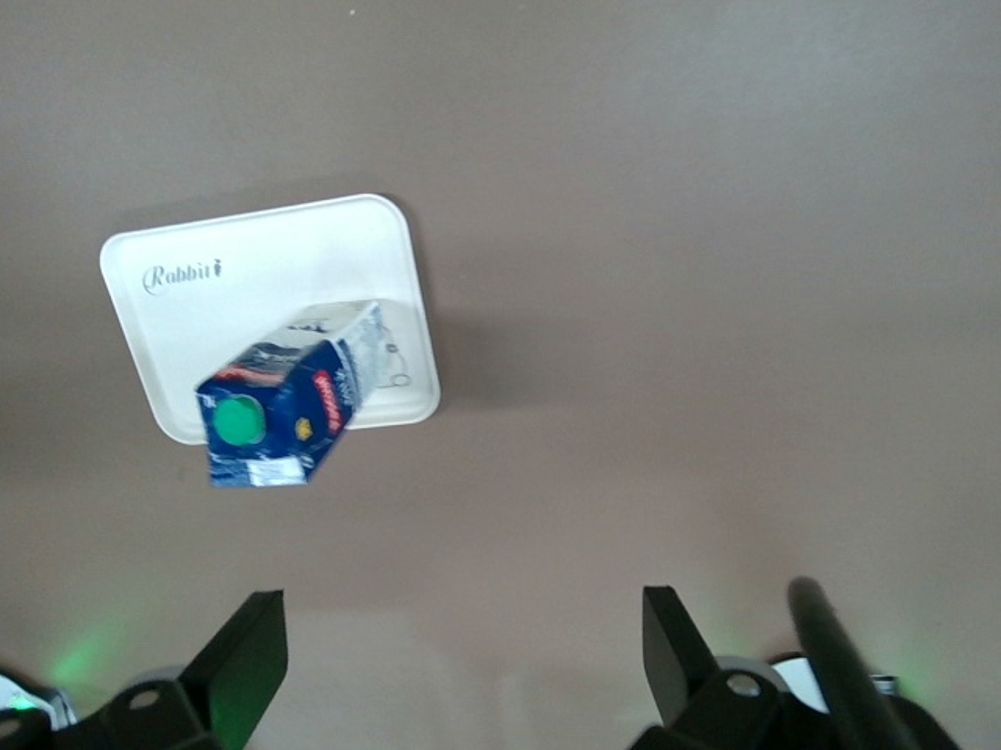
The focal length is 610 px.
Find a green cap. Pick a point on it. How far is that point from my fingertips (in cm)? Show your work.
Where the fingertips would meet: pixel (464, 597), depth: about 16.4 cm
Green cap: pixel (238, 421), depth: about 38.9 cm
Ahead = object depth - fingertip depth = 38.9 - 16.4 = 22.5 cm
Right of the fingertips: about -16.1 cm
Down from the fingertips: about -3.2 cm
Total distance = sqrt(ahead^2 + right^2 + down^2) = sqrt(22.5^2 + (-16.1)^2 + (-3.2)^2) = 27.9 cm
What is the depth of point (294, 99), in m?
0.512
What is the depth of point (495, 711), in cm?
73.1
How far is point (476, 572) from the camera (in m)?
0.661
